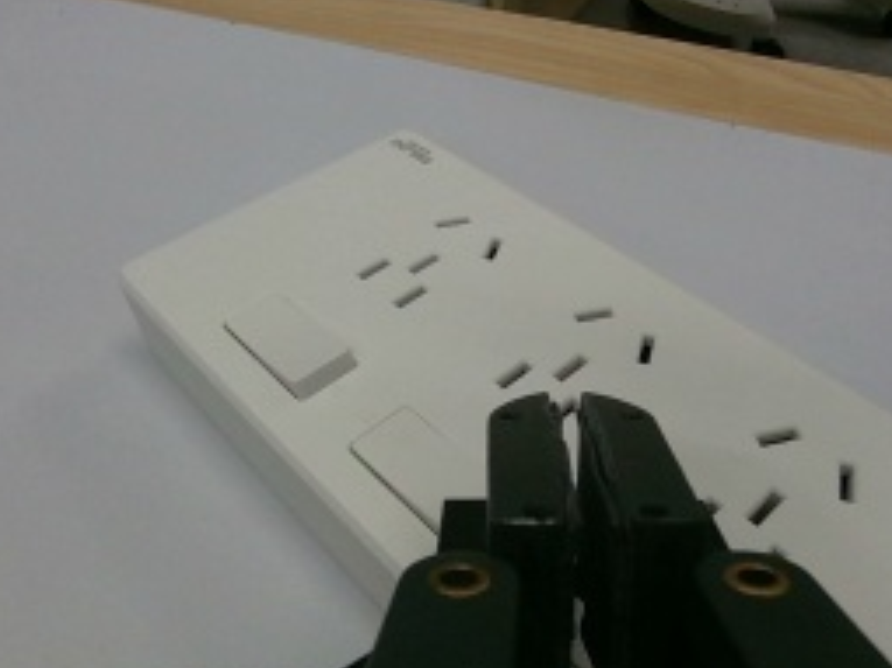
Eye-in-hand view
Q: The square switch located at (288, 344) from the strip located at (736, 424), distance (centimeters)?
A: About 8.6 cm apart.
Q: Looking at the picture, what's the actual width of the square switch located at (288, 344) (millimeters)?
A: Around 14 mm across.
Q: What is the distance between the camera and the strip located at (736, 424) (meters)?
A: About 0.136 m.
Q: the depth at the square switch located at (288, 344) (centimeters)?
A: I'd say 14.9 cm.
